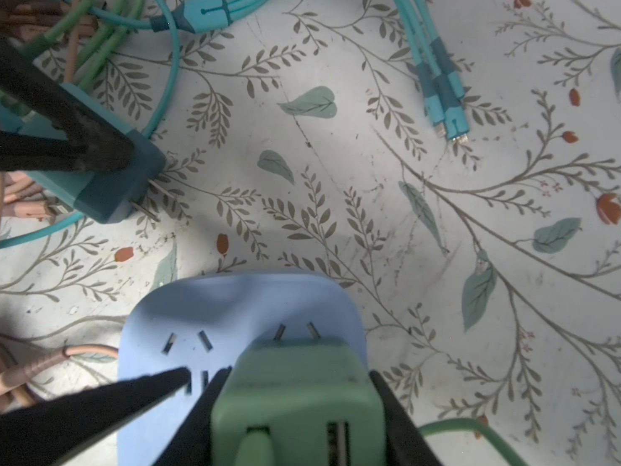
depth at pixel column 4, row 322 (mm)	135
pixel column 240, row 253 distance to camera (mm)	147
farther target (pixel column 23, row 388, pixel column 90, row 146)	pixel column 23, row 388
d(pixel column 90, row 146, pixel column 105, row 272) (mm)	65
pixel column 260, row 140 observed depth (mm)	153
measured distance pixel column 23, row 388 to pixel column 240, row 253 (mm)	118
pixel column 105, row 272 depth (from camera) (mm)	141
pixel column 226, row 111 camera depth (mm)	153
